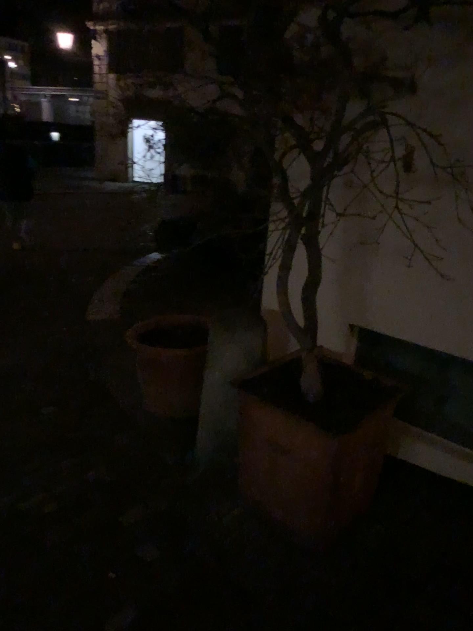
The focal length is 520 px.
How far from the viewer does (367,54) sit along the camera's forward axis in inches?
70.8

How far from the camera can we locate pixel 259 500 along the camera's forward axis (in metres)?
2.10

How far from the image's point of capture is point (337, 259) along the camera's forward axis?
7.56 feet

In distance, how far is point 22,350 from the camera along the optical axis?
3.88m

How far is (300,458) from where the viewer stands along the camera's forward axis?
1.82 metres

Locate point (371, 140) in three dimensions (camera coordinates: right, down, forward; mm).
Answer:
(430, -529, 1635)

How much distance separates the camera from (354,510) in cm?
207

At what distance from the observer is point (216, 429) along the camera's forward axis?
7.70ft

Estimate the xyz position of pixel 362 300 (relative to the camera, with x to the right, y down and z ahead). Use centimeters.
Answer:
(56, -3, 231)

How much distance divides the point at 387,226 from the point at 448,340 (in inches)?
20.2

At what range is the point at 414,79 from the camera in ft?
6.28

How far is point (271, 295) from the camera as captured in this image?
8.46 ft

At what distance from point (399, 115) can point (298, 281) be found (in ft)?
4.12

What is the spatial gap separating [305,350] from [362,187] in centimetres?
65

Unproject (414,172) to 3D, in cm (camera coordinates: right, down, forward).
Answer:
(60, -45, 174)
